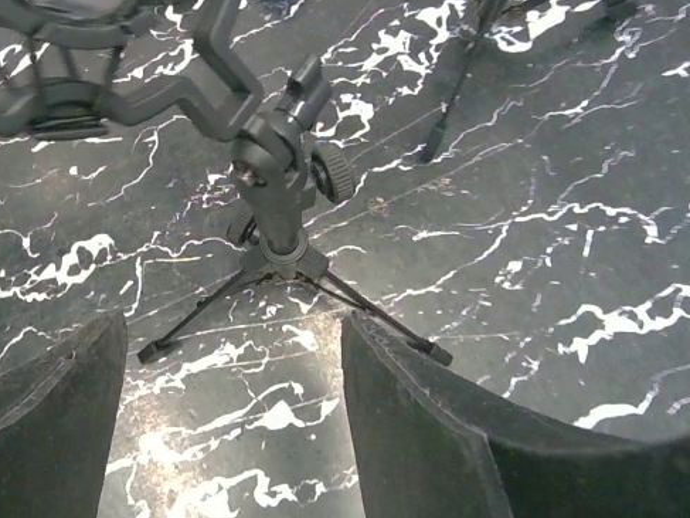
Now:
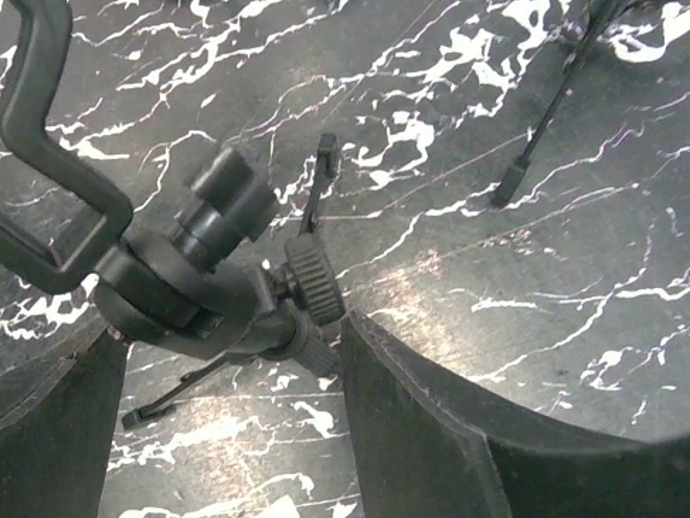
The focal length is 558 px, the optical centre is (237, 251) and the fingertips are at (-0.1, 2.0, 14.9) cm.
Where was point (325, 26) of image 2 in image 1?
[280, 28]
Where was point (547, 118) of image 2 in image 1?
[455, 94]
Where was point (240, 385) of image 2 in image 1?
[235, 317]
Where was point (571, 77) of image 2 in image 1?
[470, 64]
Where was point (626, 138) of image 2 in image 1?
[511, 107]
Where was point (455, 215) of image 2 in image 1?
[394, 169]
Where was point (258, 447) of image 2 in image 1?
[255, 365]
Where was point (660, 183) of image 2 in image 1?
[537, 138]
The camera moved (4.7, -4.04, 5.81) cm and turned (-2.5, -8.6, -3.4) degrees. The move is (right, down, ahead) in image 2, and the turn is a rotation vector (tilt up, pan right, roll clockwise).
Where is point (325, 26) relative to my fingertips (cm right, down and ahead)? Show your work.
In image 1: (280, 28)
Lens distortion: small
Corrected for the turn = (280, 28) rotated by (2.5, 8.6, 3.4) degrees = (382, -1)
Parallax in x = 382 − 325 = 57 px
Pixels from centre = 382 − 237 = 145 px
Depth = (focal length × move right − pixels from centre × move ahead) ÷ parallax = (558 × 4.7 − 145 × 5.81) ÷ 57 = (2622.6 − 842.45) ÷ 57 = 1780.15 ÷ 57 = 31.2 cm
Right of the camera = (x − centre x) × depth ÷ focal length = (325 − 237) × 31.2 ÷ 558 = 4.9 cm
Down from the camera = (y − centre y) × depth ÷ focal length = (26 − 251) × 31.2 ÷ 558 = -12.6 cm
Offset = (right, down, depth) − fingertips = (4.9, -12.6, 31.2) − (-0.1, 2.0, 14.9) = (5.0, -14.6, 16.3) cm
Would the fingertips close on that exact spot? no
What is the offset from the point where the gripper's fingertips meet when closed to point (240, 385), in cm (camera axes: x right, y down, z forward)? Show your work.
In image 1: (235, 317)
Lens distortion: small
Corrected for the turn = (235, 317) rotated by (2.5, 8.6, 3.4) degrees = (316, 295)
Parallax in y = 295 − 385 = -90 px
Pixels from centre = 295 − 251 = 44 px
Depth = (focal length × move down − pixels from centre × move ahead) ÷ parallax = (558 × (-4.04) − 44 × 5.81) ÷ (-90) = (-2254.32 − 255.64) ÷ (-90) = -2509.96 ÷ (-90) = 27.9 cm
Right of the camera = (x − centre x) × depth ÷ focal length = (240 − 237) × 27.9 ÷ 558 = 0.1 cm
Down from the camera = (y − centre y) × depth ÷ focal length = (385 − 251) × 27.9 ÷ 558 = 6.7 cm
Offset = (right, down, depth) − fingertips = (0.1, 6.7, 27.9) − (-0.1, 2.0, 14.9) = (0.2, 4.7, 13.0) cm
Would the fingertips close on that exact spot? no
